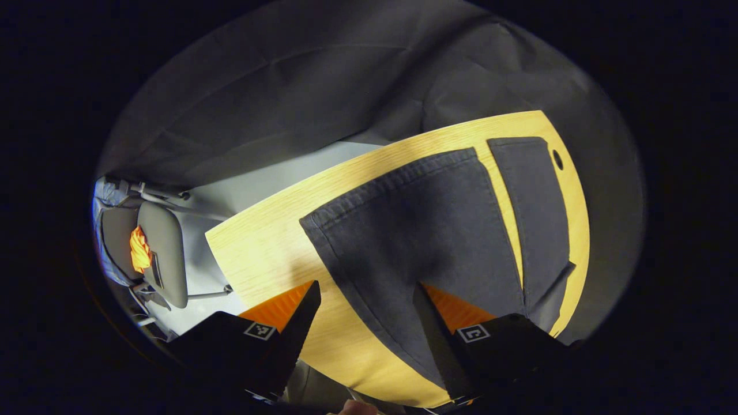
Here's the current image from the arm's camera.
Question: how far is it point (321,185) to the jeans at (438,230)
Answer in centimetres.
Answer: I'd say 12.5 centimetres.

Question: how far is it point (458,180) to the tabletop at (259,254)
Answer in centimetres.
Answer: I'd say 22.2 centimetres.

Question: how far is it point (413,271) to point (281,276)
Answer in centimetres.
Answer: I'd say 13.0 centimetres.

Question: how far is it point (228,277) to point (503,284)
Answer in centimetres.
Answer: I'd say 34.1 centimetres.

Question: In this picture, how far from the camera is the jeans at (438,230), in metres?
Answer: 0.177 metres or so.

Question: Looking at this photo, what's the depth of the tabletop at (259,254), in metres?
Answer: 0.151 metres or so.

